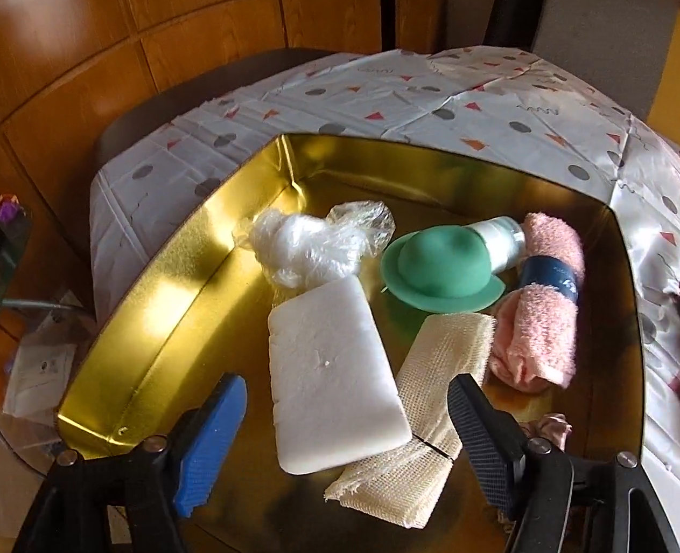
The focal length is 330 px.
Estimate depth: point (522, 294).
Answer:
6.3 in
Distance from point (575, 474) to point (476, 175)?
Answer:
8.4 in
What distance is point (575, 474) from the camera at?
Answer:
2.1 in
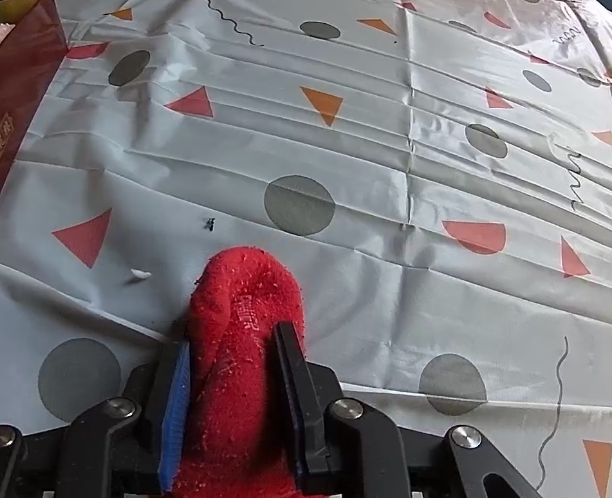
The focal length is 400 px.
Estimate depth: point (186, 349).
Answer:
4.0 in
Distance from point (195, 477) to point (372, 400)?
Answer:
2.7 in
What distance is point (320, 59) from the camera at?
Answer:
9.5 in
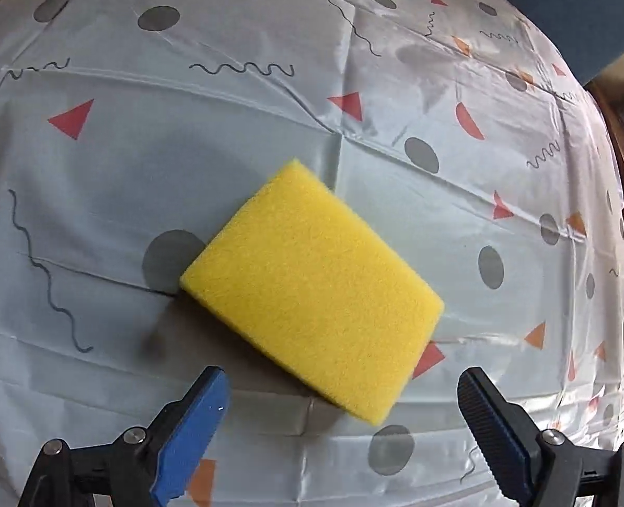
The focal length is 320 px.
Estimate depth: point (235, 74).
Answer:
6.9 in
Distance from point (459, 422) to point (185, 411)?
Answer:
6.9 in
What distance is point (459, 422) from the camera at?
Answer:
6.9 in
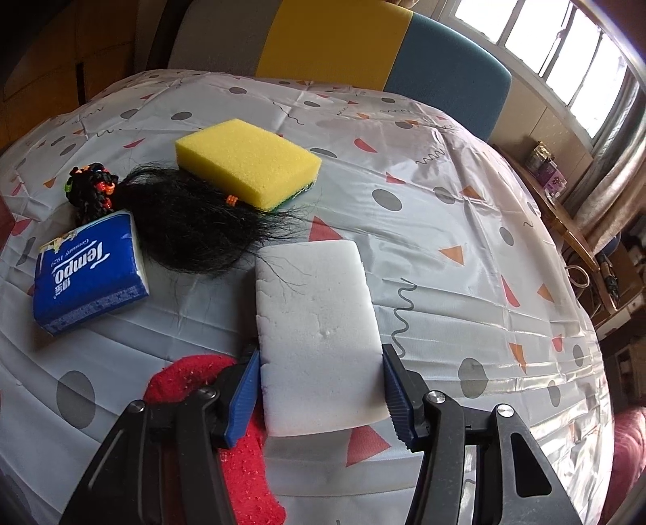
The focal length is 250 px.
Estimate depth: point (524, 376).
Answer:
5.9 in
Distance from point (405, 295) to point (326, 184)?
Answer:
4.7 in
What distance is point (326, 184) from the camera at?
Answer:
8.2 in
